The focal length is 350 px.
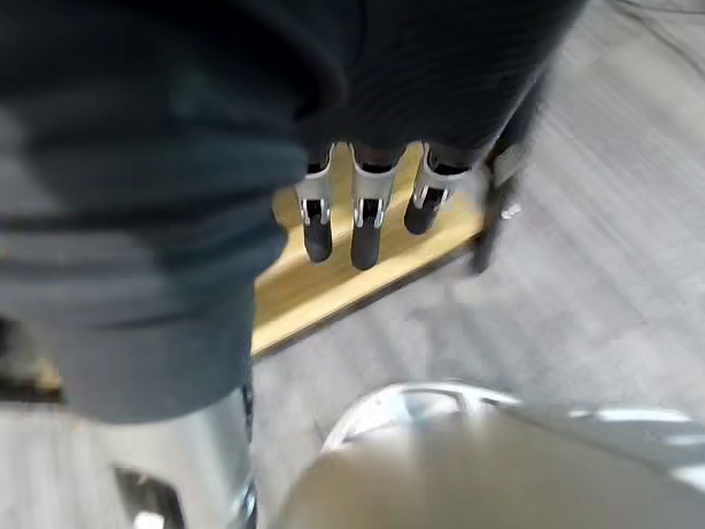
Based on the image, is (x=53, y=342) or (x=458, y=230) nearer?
(x=53, y=342)

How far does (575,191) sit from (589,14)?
0.388m

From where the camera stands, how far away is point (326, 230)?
166mm

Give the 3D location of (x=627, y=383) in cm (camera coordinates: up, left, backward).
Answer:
(-15.3, -35.1, -44.1)

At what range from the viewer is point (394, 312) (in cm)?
54.6

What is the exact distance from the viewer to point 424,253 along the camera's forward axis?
475 mm

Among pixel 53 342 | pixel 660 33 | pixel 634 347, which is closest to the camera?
pixel 53 342

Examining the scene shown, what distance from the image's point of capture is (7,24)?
3.4cm

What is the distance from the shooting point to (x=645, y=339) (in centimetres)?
45.4

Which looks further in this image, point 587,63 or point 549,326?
point 587,63

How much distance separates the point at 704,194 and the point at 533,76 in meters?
0.644

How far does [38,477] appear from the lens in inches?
22.86

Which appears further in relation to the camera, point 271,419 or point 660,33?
point 660,33

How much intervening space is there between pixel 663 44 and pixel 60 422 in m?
1.283

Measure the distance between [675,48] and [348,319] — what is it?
2.393ft

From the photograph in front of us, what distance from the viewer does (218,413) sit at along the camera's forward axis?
0.048 meters

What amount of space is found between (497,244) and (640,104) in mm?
337

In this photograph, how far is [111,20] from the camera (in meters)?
0.037

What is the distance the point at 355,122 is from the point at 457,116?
2.5 centimetres

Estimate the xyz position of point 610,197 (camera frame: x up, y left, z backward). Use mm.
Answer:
(100, -389, -535)

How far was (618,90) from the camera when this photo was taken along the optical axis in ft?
1.963

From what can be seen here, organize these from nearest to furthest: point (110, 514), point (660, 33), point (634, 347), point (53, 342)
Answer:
point (53, 342) < point (634, 347) < point (110, 514) < point (660, 33)

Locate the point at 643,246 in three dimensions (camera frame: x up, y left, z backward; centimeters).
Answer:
(2.6, -41.2, -49.9)
